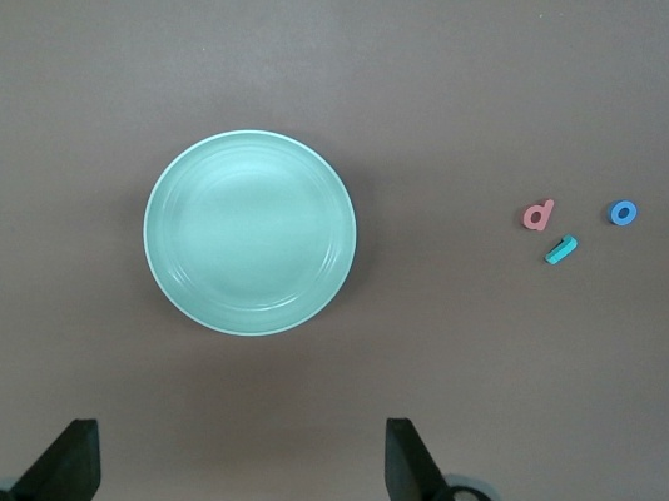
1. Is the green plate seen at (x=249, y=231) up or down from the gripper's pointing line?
up
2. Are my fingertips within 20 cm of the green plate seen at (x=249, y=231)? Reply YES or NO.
NO
